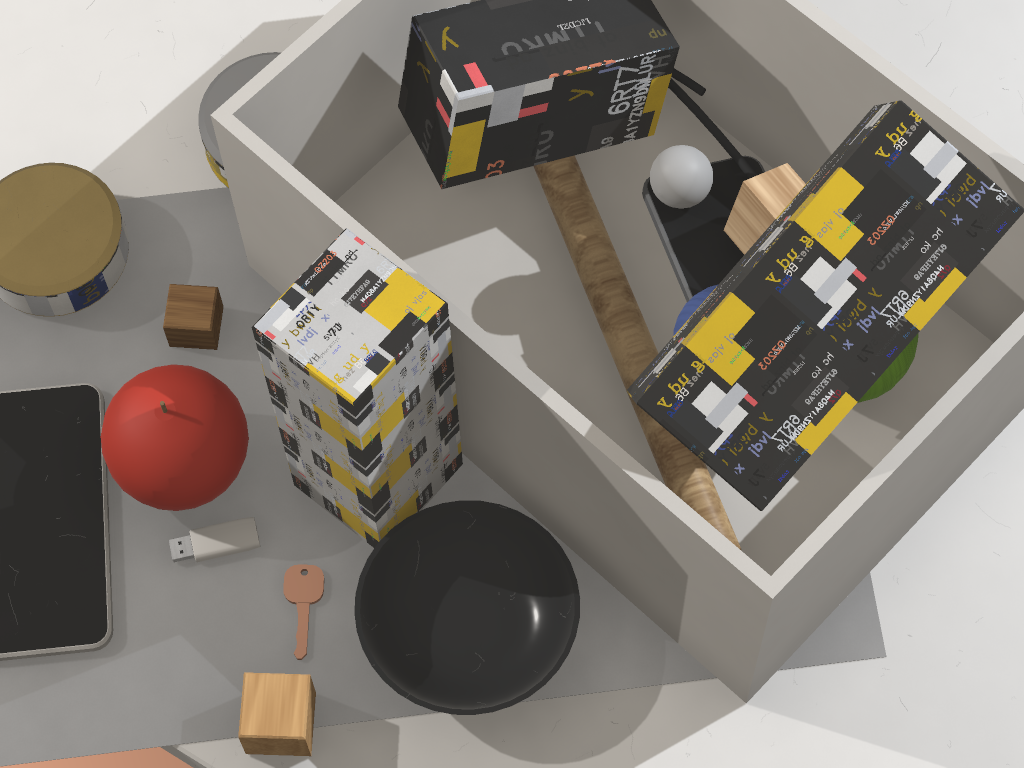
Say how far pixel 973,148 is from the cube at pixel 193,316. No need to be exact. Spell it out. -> Forty-four centimetres.
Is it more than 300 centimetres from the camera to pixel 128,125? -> Nope.
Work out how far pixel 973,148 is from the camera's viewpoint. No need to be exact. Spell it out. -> One hundred twenty-two centimetres.
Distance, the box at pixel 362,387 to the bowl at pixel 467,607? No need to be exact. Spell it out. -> Twenty-one centimetres.
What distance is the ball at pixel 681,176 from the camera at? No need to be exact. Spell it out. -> One hundred twenty-seven centimetres.
